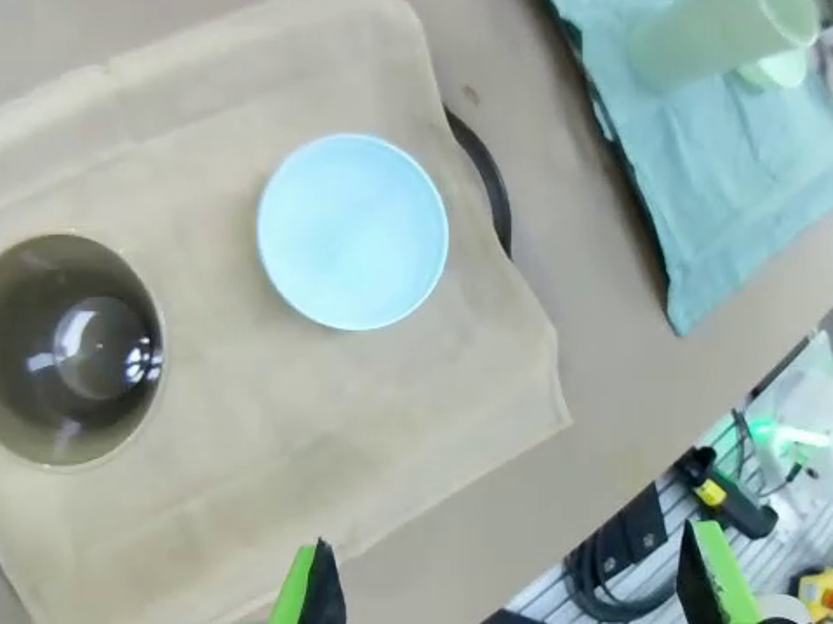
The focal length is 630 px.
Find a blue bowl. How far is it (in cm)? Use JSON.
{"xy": [352, 233], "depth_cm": 35.5}
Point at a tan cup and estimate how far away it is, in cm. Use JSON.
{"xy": [58, 348], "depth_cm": 30.0}
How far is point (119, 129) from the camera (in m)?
0.327
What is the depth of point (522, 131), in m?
0.476
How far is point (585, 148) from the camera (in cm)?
50.4
